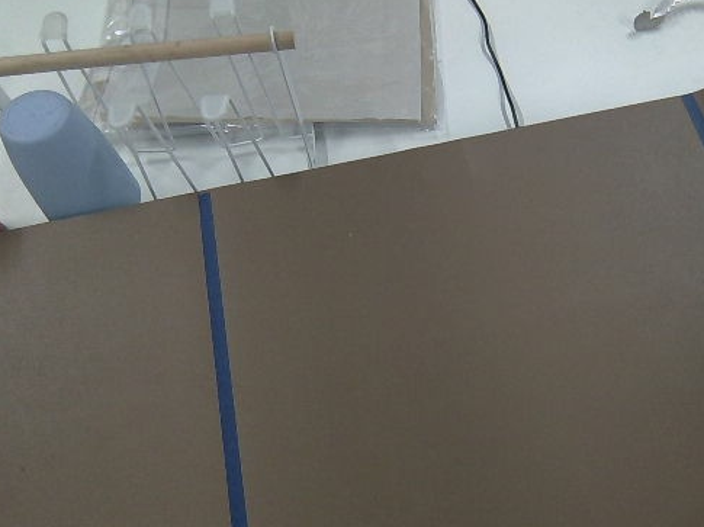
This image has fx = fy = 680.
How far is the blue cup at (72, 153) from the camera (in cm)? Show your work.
Physical size ≈ 6.9 cm
Opposite edges: (25, 186), (100, 134)
Size in pixels = √((100 − 25)² + (186 − 134)²) = 91 px
Depth = focal length × physical size ÷ size in pixels = 680 × 6.9 ÷ 91 = 51.6 cm
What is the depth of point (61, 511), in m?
0.441
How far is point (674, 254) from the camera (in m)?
0.505
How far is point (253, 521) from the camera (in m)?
0.437
